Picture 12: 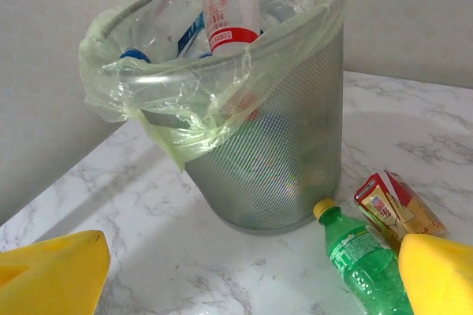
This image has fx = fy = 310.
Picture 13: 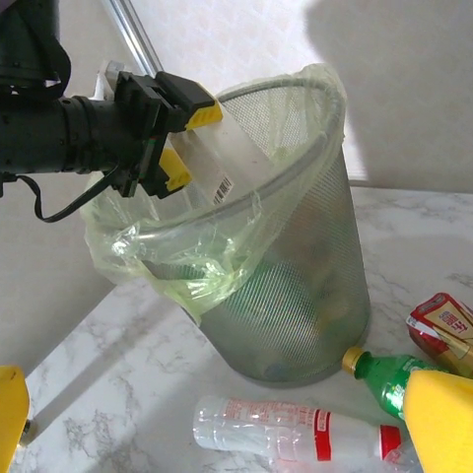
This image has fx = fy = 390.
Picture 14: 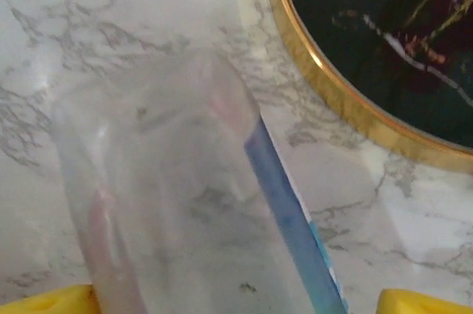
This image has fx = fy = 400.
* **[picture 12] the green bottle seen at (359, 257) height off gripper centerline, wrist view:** Down: 177mm
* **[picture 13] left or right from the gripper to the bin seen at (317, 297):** Right
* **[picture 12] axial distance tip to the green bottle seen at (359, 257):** 162mm
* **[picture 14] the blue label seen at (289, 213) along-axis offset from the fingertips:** 47mm
